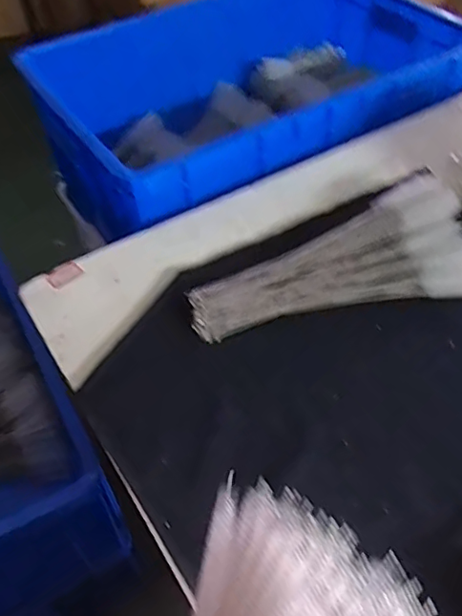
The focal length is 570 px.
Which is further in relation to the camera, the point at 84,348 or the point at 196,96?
the point at 196,96

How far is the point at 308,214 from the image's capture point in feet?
2.178

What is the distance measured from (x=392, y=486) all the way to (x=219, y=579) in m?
0.254

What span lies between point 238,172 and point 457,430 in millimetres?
408

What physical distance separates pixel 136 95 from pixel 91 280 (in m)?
0.521

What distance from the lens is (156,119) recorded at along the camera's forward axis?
3.359 ft

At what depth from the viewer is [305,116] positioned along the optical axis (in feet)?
2.384

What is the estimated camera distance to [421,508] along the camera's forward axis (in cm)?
43.8

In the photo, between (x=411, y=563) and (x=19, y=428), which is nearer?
(x=411, y=563)

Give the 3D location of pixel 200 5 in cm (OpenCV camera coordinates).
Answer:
(-4.9, -49.3, 97.0)

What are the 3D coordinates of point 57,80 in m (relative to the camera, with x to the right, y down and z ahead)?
(-0.267, -0.349, 0.914)

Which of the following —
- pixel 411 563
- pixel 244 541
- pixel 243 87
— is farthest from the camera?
pixel 243 87

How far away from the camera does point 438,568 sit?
0.407 metres

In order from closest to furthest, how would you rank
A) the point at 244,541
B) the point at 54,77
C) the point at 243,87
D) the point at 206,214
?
the point at 244,541
the point at 206,214
the point at 54,77
the point at 243,87

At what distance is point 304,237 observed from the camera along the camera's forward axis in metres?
0.617

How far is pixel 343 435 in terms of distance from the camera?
1.558 feet

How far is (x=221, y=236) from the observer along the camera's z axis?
2.103ft

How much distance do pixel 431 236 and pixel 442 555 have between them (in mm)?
311

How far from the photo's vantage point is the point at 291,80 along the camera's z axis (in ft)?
3.250

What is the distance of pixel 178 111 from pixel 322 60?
268 mm

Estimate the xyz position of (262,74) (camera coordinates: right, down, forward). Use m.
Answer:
(0.053, -0.396, 0.998)

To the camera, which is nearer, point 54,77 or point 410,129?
point 410,129

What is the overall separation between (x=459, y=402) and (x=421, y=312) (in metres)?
0.098
